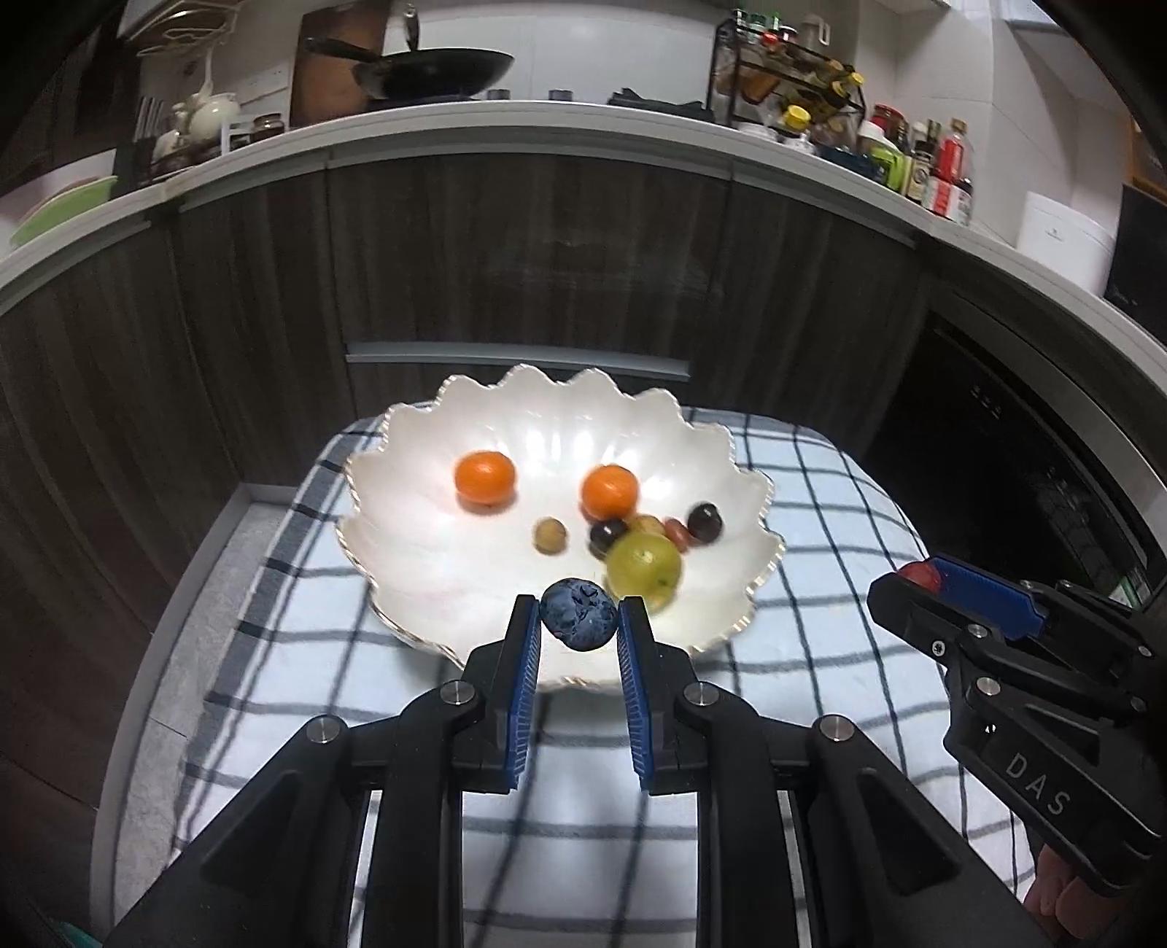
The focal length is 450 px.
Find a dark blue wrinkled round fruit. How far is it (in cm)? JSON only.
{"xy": [580, 613], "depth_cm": 11.6}
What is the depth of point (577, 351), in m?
0.683
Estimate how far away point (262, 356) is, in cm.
64.9
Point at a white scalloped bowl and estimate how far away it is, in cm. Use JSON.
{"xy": [409, 511], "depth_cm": 29.8}
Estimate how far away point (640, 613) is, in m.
0.112
